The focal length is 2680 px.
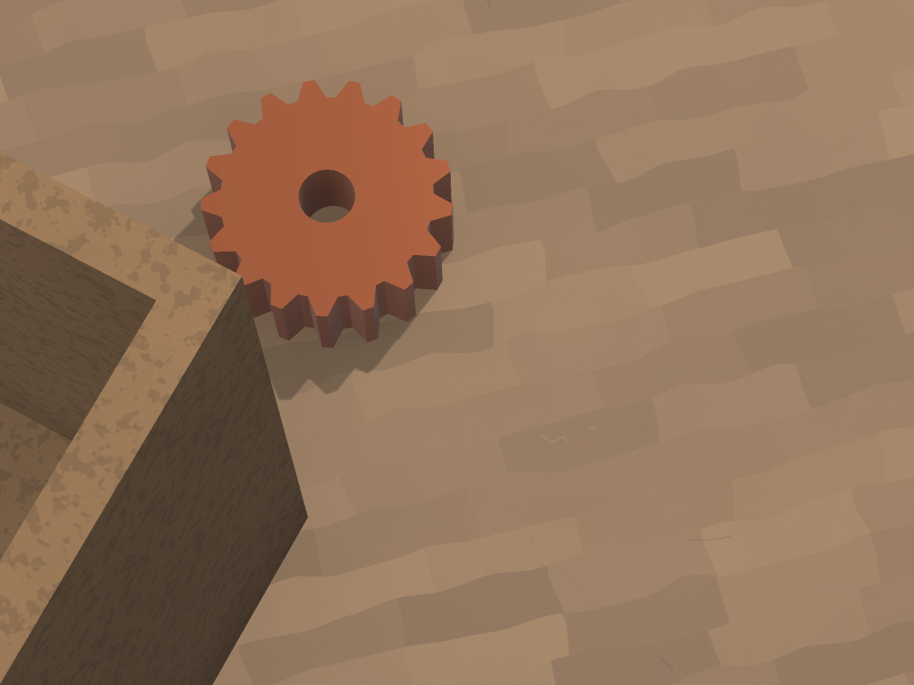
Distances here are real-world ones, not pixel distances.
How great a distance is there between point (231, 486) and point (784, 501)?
0.487ft

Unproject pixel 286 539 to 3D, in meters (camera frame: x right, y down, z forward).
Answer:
(-0.038, 0.044, 0.592)

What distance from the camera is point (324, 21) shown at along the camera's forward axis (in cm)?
63.9

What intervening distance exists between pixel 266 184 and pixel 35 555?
0.19 meters

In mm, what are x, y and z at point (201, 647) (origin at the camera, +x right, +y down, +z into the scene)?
(-53, 64, 559)

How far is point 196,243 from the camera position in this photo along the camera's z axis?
62.3cm

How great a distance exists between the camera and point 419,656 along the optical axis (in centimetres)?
59.3

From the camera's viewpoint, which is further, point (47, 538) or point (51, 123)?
point (51, 123)

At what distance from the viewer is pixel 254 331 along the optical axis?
46.8 cm

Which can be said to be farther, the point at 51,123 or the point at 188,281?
the point at 51,123

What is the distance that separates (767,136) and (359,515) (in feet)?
0.43

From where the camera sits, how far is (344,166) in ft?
1.98

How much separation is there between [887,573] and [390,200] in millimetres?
139

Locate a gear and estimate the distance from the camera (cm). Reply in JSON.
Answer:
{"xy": [314, 176], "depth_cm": 60.4}

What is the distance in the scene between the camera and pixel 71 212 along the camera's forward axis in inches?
17.49

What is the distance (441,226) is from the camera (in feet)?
1.98

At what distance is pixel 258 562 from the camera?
574 millimetres

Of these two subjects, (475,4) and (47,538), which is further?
(475,4)
